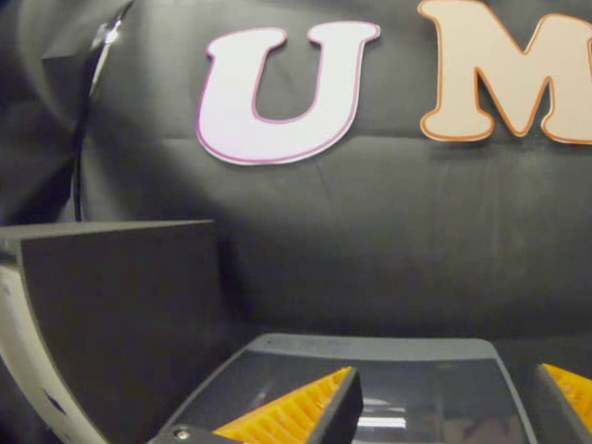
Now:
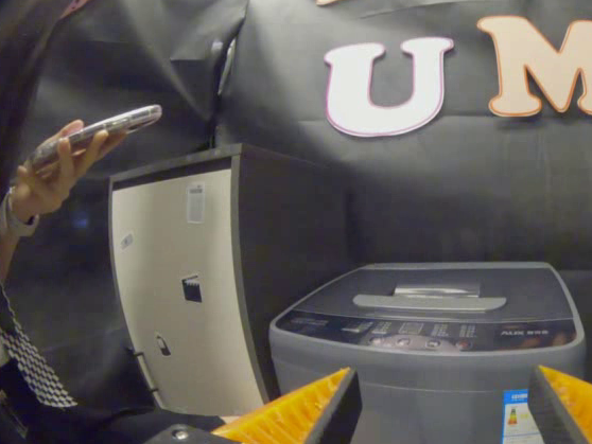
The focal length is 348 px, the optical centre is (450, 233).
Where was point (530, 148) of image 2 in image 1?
[474, 187]
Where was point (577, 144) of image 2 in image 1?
[535, 182]
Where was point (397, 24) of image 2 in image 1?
[310, 5]
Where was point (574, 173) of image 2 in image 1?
[529, 220]
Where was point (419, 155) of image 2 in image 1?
[318, 193]
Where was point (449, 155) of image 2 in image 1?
[368, 199]
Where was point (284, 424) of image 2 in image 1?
on the gripper
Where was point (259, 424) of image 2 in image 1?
on the gripper
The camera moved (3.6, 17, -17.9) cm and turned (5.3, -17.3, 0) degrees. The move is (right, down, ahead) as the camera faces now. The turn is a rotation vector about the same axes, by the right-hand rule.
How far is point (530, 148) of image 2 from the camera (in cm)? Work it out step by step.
In image 1: (474, 187)
Lens distortion: too large to triangulate
Depth by eye ≈ 67.8 cm
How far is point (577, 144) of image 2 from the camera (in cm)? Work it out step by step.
In image 1: (535, 182)
Lens distortion: too large to triangulate
Depth by eye ≈ 67.8 cm
